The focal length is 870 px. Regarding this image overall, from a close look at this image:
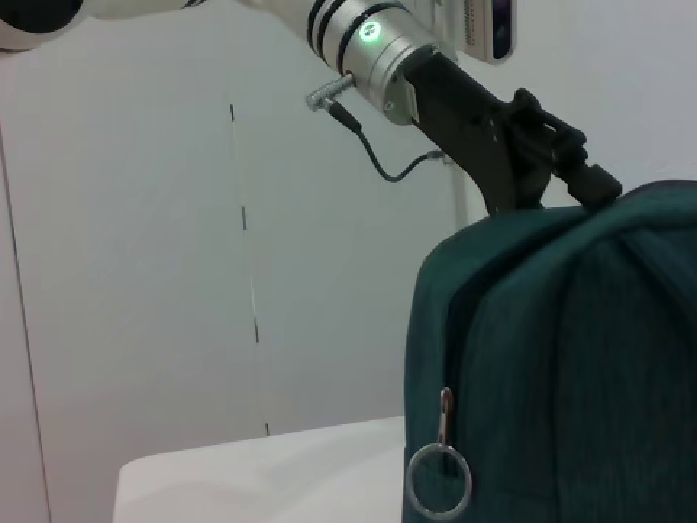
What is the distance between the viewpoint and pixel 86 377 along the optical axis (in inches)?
57.02

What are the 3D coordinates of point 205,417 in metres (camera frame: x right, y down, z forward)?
(-0.236, 0.257, 1.465)

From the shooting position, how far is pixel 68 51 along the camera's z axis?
1.361 metres

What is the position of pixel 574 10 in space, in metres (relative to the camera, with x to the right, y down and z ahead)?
(0.253, -0.281, 0.972)

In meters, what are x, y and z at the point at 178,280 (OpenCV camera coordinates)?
(-0.273, 0.030, 1.428)

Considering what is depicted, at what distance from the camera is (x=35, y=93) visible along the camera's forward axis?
137.2cm

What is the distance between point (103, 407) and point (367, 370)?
43.3 cm

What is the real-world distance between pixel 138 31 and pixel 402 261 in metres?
0.548

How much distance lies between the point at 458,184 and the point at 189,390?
1.817ft

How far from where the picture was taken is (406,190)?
4.635 feet

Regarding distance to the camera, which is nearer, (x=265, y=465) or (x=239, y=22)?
(x=265, y=465)

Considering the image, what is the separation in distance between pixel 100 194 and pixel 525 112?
1043 mm

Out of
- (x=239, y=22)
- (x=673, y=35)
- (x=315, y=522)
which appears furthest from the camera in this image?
(x=239, y=22)

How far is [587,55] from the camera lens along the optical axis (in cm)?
95.8

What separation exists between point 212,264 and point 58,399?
0.331 metres

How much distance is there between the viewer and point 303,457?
671 mm

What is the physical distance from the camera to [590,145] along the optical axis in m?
0.973

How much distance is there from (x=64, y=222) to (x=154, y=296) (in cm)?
18.1

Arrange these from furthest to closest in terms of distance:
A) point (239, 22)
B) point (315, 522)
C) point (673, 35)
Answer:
point (239, 22), point (673, 35), point (315, 522)

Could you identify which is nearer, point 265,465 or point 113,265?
point 265,465

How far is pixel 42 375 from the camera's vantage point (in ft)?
4.743

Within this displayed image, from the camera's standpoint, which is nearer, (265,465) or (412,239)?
(265,465)

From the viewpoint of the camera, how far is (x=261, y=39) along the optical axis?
136.7 cm
